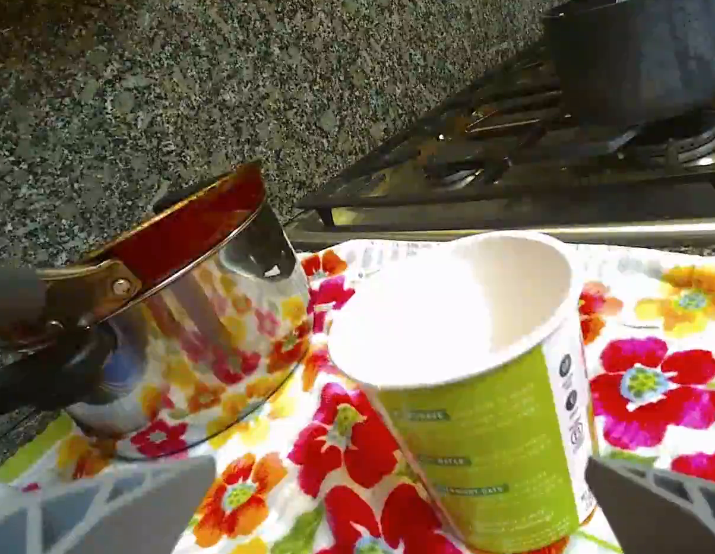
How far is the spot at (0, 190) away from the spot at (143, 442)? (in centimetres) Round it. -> Somewhere around 30cm.
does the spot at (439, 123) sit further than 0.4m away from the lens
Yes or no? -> yes
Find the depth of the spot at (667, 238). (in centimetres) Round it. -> The spot at (667, 238) sits about 33cm away.
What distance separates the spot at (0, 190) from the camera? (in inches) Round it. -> Estimated at 20in.
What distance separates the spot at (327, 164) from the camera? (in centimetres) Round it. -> About 75cm.
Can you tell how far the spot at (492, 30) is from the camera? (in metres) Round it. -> The spot at (492, 30) sits about 0.97m away.
